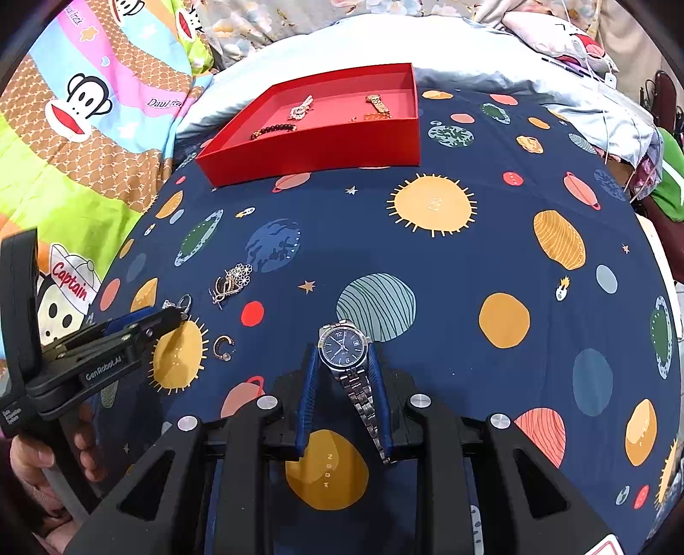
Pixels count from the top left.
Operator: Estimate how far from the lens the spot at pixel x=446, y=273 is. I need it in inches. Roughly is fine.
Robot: The depth is 6 in.
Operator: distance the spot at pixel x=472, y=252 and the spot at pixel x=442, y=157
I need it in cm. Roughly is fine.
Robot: roughly 11 cm
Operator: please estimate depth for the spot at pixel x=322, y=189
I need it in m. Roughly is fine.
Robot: 0.23 m or so.
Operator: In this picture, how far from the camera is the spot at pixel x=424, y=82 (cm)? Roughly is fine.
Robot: It's 33 cm away.
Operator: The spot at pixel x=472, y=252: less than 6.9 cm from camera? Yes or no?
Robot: No.
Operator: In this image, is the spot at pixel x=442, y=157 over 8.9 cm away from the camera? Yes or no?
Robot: Yes.
